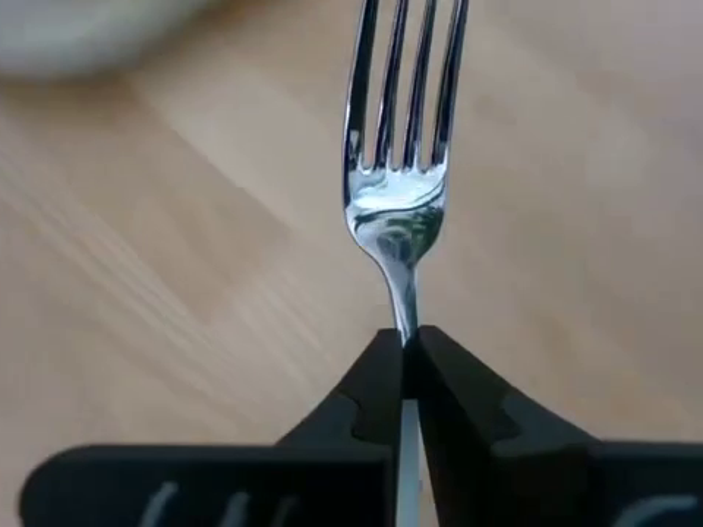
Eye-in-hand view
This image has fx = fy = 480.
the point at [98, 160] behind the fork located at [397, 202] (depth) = 85 mm
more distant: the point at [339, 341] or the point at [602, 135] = the point at [602, 135]
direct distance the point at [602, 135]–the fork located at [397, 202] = 131 mm
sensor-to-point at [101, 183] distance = 191 mm
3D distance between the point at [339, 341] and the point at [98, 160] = 126 mm
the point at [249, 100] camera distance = 204 mm
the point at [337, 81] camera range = 207 mm
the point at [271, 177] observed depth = 189 mm
